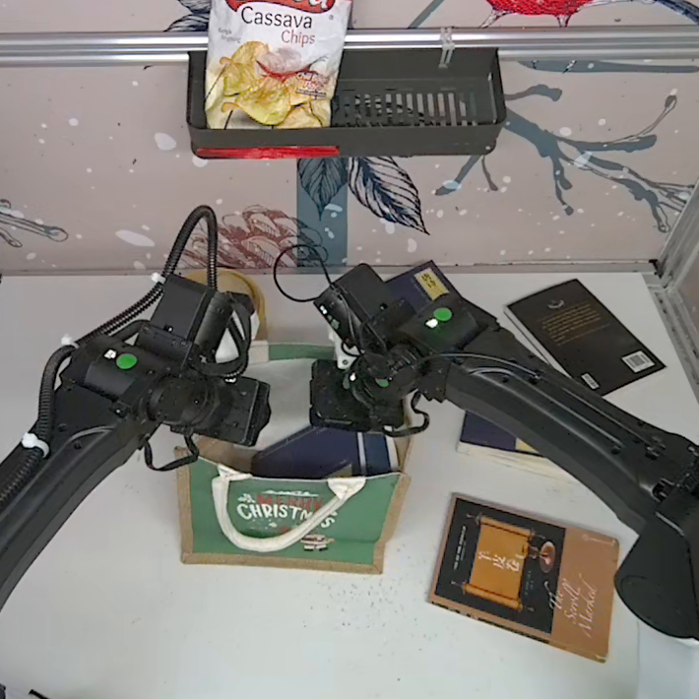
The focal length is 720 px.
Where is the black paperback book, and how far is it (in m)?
(568, 313), 1.150 m
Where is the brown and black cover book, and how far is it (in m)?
(520, 571), 0.879 m
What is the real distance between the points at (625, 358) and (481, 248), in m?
0.31
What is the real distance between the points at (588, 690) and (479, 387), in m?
0.48
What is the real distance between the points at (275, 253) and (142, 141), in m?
0.30
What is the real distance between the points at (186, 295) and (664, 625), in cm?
44.3
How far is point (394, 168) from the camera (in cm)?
114.6
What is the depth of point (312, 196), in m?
1.17
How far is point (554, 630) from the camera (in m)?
0.84
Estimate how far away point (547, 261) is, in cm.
127.7
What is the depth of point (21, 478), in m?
0.47
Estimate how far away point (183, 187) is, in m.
1.15
